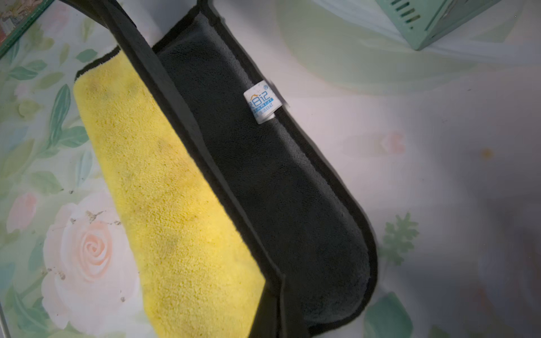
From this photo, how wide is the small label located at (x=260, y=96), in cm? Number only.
2.4
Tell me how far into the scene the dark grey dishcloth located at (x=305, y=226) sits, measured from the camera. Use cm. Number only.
14.7
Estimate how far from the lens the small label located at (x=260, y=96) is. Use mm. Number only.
161
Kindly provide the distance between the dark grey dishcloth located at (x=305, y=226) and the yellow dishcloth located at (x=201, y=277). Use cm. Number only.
8.8
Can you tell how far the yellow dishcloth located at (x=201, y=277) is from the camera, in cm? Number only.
14.7
